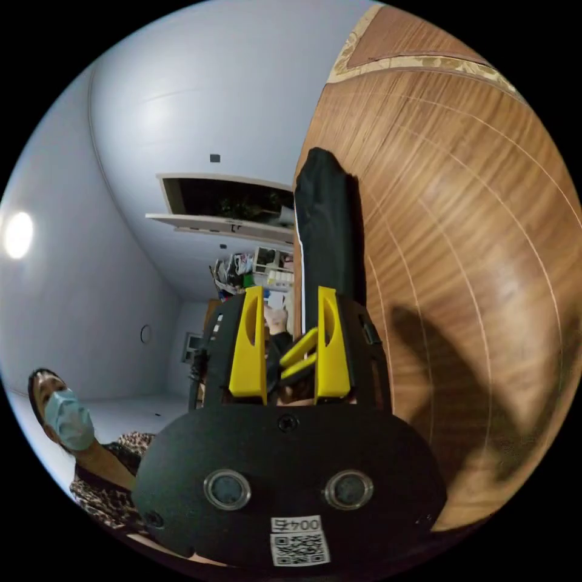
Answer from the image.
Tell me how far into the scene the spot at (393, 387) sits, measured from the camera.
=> 17.3 cm.
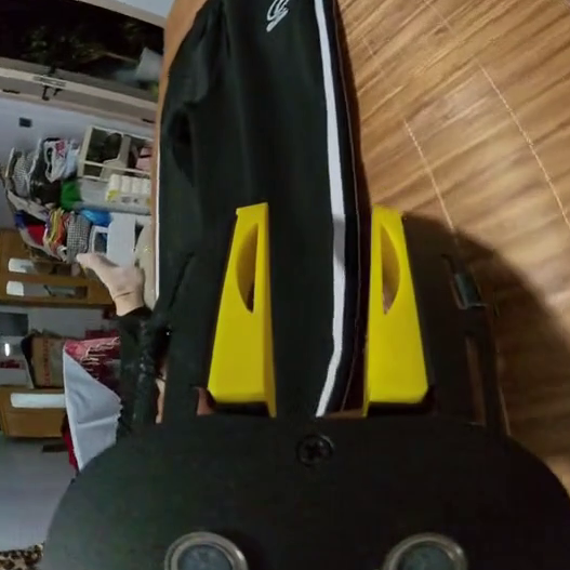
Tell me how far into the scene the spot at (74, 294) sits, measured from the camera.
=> 392.2 cm.
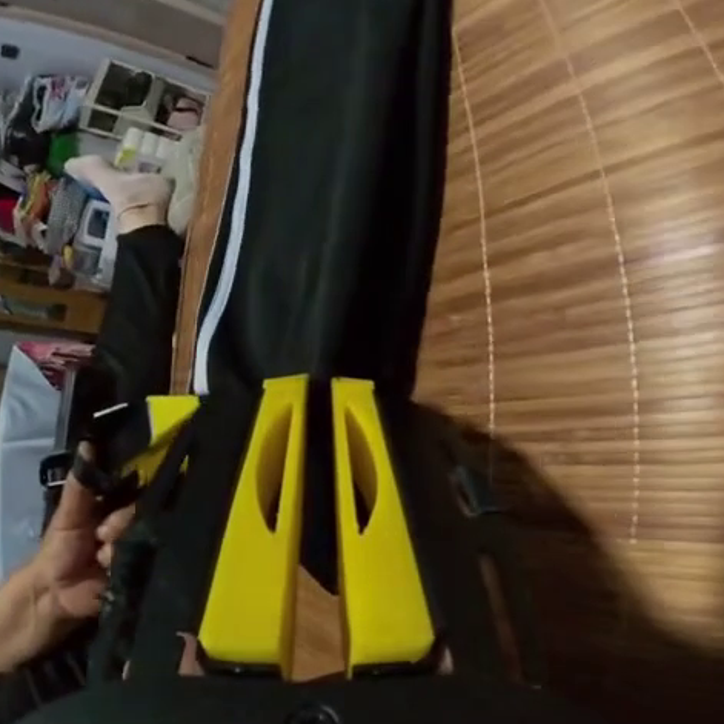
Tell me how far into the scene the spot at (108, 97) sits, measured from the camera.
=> 196.6 cm.
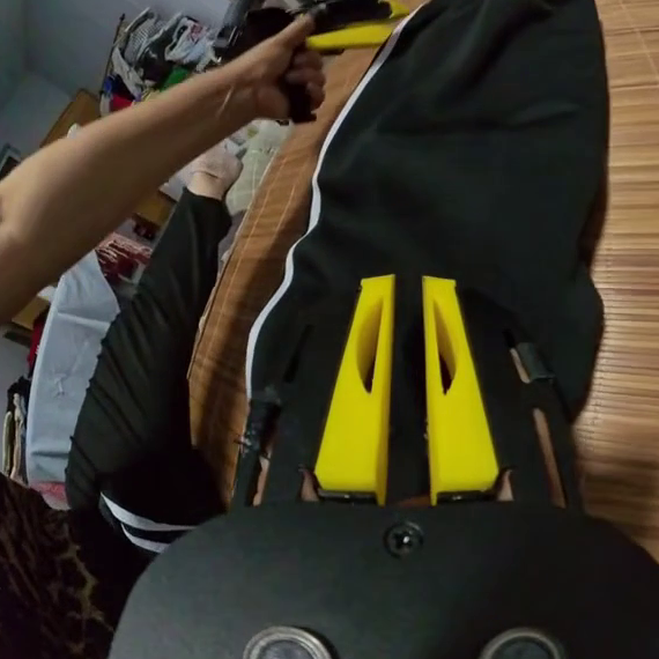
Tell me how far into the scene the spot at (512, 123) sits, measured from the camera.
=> 20.8 cm.
